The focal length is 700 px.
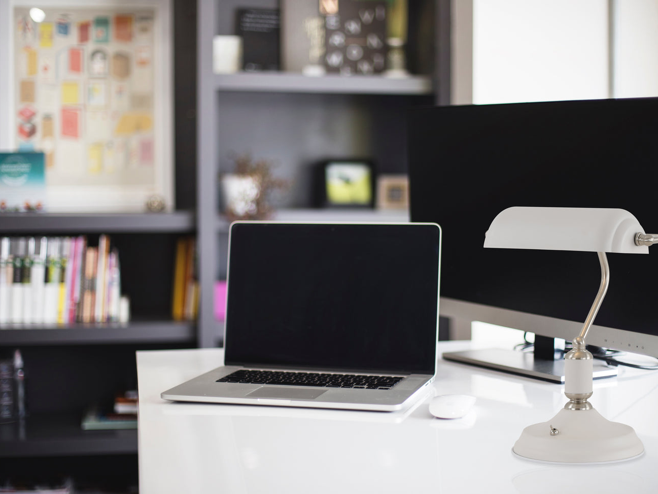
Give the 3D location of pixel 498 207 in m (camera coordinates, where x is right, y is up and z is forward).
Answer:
(0.32, 0.07, 1.30)

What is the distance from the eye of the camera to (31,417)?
2.54 m

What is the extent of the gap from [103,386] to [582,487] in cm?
227

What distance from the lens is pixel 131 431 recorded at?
2.38 metres

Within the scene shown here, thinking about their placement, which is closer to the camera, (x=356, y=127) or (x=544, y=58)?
(x=544, y=58)

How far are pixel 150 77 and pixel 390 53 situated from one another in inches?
35.3

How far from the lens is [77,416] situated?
102 inches

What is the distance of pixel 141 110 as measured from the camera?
8.52 ft

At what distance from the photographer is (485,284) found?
133cm

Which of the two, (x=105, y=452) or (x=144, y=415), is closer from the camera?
(x=144, y=415)

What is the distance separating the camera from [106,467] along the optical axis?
8.61 ft

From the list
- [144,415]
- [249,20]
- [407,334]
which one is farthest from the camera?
[249,20]

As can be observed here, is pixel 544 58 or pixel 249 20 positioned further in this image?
pixel 249 20

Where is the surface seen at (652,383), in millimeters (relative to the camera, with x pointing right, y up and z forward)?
(539, -228, 1152)

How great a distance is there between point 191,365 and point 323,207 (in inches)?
52.8

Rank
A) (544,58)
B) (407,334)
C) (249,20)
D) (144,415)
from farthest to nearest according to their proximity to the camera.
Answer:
(249,20)
(544,58)
(407,334)
(144,415)

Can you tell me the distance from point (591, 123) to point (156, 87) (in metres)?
1.84

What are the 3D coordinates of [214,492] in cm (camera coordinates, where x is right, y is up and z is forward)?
(-12, -25, 72)

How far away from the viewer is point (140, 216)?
2355 millimetres

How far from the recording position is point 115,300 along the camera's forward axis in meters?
2.40

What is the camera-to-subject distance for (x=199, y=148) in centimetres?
234

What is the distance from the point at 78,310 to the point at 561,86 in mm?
1750

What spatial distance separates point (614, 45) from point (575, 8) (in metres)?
0.17
